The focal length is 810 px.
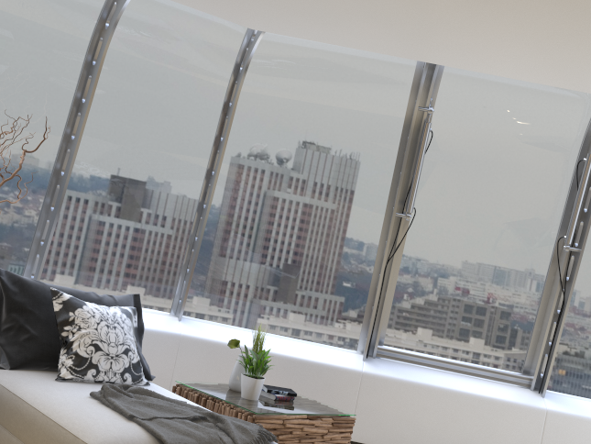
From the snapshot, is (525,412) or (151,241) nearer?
(525,412)

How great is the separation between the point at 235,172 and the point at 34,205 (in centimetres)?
165

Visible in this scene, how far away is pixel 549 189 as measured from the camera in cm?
670

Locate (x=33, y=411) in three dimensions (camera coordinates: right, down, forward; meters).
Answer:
(-1.31, 0.95, 4.10)

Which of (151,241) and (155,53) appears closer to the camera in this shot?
(155,53)

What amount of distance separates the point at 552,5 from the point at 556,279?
3200 millimetres

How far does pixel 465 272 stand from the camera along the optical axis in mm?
6936

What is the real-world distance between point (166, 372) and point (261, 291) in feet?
3.58

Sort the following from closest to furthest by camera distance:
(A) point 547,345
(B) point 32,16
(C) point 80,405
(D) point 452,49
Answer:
(C) point 80,405 → (D) point 452,49 → (B) point 32,16 → (A) point 547,345

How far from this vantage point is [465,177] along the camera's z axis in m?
6.77

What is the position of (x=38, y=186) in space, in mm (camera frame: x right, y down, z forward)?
(-2025, -276, 6498)

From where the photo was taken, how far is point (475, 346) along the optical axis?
706 centimetres

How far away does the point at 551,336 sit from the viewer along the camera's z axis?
6869 millimetres

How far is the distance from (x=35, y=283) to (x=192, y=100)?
2296 mm

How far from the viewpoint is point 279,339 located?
23.0ft

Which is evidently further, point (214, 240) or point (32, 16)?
point (214, 240)

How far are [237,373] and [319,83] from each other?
2.49 meters

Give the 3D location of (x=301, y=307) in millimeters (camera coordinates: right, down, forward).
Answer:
(58, 759, 7183)

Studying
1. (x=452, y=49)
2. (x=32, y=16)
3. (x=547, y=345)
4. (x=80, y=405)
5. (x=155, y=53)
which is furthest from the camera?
(x=547, y=345)

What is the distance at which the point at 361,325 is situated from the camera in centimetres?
715

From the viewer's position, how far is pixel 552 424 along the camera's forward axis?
653cm

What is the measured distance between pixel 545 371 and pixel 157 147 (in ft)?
12.3

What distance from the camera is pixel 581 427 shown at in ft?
21.4
